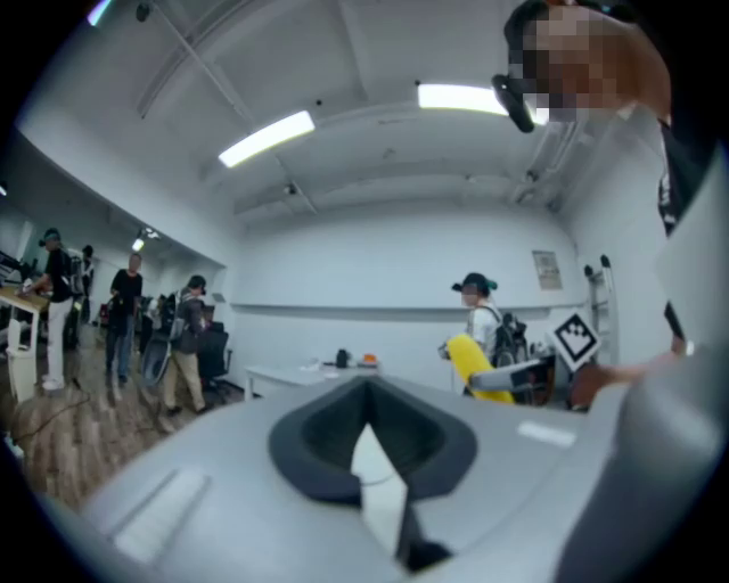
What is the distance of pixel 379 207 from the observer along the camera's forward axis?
2401mm

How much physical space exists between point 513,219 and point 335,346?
3.038 meters

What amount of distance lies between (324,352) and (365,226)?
1.822m

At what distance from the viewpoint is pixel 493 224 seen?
1.947 m

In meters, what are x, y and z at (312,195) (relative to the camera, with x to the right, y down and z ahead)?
(-0.770, -1.407, 2.270)

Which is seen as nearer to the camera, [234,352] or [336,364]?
[336,364]

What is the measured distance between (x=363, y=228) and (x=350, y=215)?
34.7 centimetres

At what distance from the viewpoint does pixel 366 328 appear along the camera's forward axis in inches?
81.39

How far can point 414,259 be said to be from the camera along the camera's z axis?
2.080 meters

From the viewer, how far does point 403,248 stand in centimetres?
214.4

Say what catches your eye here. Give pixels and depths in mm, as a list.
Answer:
- corn cob (477, 362): 219 mm

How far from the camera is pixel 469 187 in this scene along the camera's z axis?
1.970 metres

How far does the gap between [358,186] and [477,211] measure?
170.7cm

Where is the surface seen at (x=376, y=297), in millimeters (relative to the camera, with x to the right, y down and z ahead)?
(135, 81, 2057)

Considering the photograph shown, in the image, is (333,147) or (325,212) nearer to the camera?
(333,147)

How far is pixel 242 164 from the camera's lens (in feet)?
6.111

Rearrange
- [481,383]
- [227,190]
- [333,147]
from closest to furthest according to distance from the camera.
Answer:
[481,383]
[333,147]
[227,190]

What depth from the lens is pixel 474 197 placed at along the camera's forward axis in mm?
2115
